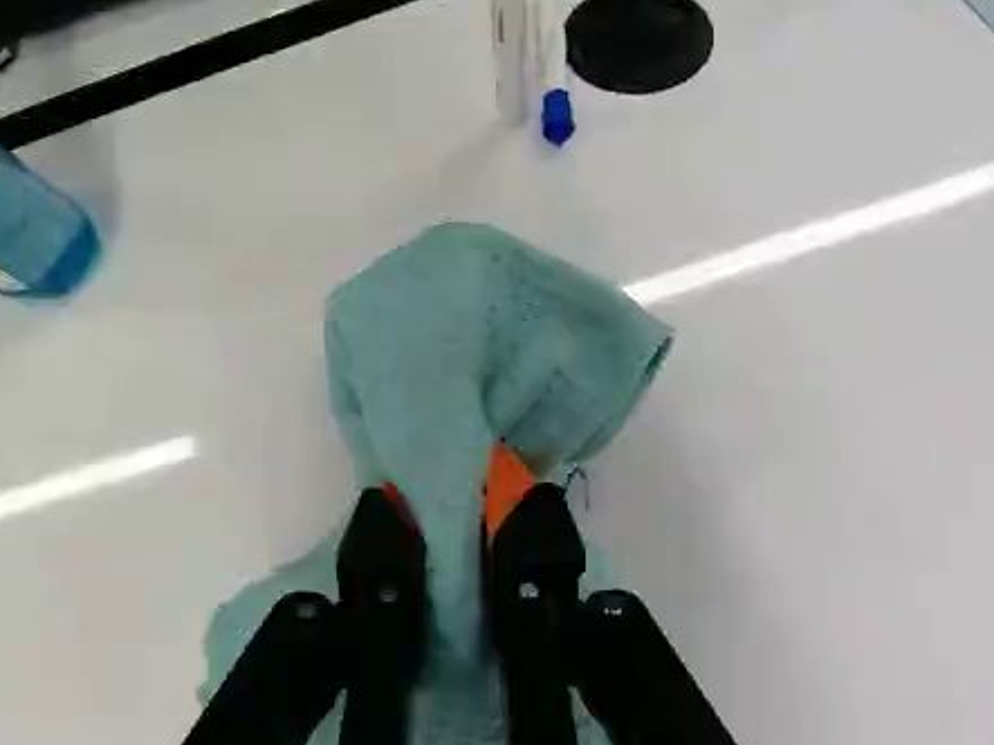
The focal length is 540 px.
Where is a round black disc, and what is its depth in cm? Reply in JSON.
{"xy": [640, 37], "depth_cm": 32.6}
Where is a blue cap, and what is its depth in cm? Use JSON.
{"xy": [559, 126], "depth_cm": 30.2}
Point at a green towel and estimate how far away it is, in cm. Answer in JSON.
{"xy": [470, 339], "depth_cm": 14.1}
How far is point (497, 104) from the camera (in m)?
0.31
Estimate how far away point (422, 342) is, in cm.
14.2
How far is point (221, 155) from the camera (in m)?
0.34
